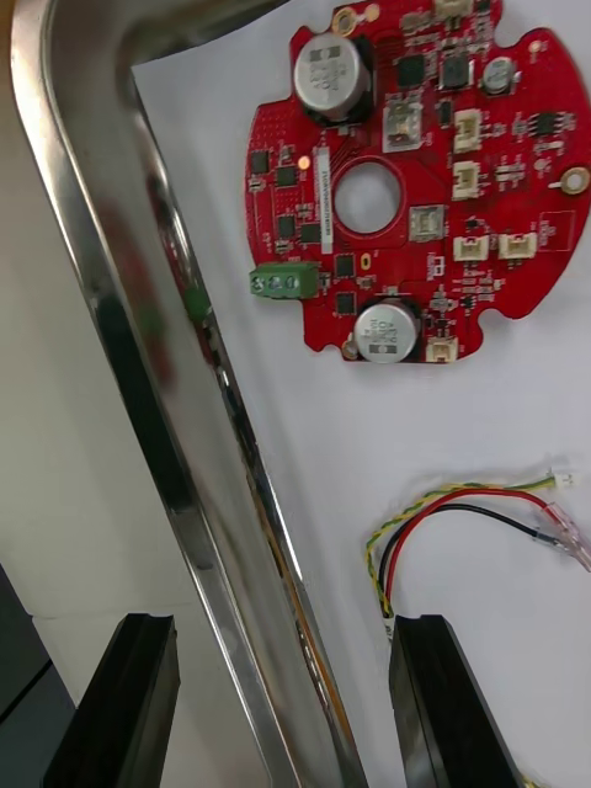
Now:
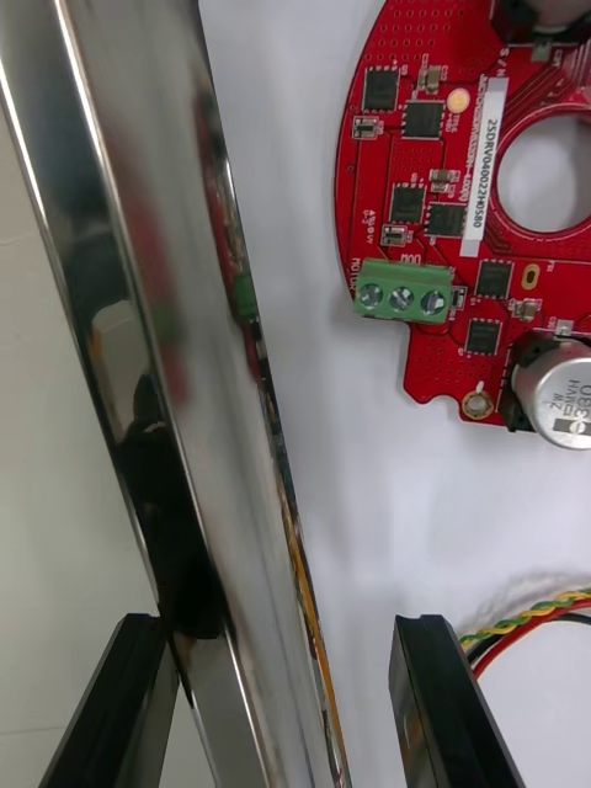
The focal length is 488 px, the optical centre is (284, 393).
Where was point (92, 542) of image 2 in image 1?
[130, 467]
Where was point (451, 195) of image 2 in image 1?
[310, 217]
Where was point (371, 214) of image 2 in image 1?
[267, 235]
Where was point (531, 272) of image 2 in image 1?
[365, 259]
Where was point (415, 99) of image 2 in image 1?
[280, 165]
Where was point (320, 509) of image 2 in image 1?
[269, 432]
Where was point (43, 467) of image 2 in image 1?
[96, 416]
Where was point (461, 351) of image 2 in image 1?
[334, 314]
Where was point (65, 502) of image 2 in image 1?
[111, 440]
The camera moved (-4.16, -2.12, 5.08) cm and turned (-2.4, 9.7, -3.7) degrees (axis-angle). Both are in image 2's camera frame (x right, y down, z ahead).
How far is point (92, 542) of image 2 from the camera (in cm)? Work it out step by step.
In image 1: (130, 467)
Lens distortion: small
Corrected for the turn = (130, 467) rotated by (2.4, -9.7, 3.7) degrees = (30, 437)
Shift in y = 437 - 542 = -105 px
Pixels from centre = 437 - 393 = 44 px
Depth = (focal length * move down - pixels from centre * move ahead) / shift = (488 * (-2.12) - 44 * 5.08) / (-105) = (-1034.56 - 223.52) / (-105) = -1258.08 / (-105) = 12.0 cm
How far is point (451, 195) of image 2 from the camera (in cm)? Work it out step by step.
In image 1: (310, 217)
Lens distortion: small
Corrected for the turn = (310, 217) rotated by (2.4, -9.7, 3.7) degrees = (239, 192)
Shift in x = 239 - 451 = -212 px
Pixels from centre = 239 - 284 = -45 px
Depth = (focal length * move right - pixels from centre * move ahead) / shift = (488 * (-4.16) - (-45) * 5.08) / (-212) = (-2030.08 - (-228.6)) / (-212) = -1801.48 / (-212) = 8.5 cm
